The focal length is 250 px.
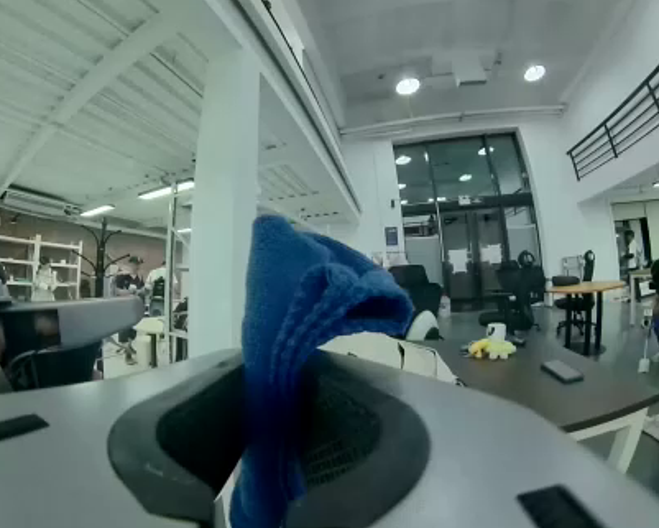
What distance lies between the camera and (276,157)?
2648 mm

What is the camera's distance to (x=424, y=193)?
620.4cm

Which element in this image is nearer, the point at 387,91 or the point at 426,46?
the point at 426,46

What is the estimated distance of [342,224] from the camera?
645.5 centimetres

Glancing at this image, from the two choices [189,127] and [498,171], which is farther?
[498,171]

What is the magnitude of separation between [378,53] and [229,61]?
17.033 feet

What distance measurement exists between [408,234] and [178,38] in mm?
6077

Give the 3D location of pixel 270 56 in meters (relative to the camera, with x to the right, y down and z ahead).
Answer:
(-0.361, -1.475, 1.363)

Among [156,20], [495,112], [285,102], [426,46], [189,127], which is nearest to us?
[156,20]

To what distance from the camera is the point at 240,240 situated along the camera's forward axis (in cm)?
103.0

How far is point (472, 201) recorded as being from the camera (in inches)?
231.37

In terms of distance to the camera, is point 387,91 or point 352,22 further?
point 387,91

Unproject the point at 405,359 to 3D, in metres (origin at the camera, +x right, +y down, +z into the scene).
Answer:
(0.222, 0.276, 0.719)

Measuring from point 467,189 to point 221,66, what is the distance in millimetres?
6419

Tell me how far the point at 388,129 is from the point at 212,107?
594.7 centimetres

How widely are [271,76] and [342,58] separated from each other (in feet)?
15.252

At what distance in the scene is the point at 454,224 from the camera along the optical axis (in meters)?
6.020

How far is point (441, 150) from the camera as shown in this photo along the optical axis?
609.0 centimetres

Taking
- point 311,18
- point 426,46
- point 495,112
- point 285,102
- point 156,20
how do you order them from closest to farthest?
point 156,20, point 285,102, point 311,18, point 426,46, point 495,112

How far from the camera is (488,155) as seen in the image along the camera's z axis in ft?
18.865

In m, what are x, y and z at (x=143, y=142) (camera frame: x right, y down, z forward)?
(-2.073, -1.354, 2.074)

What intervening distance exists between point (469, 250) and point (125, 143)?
23.048ft

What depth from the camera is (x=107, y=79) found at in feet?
3.085
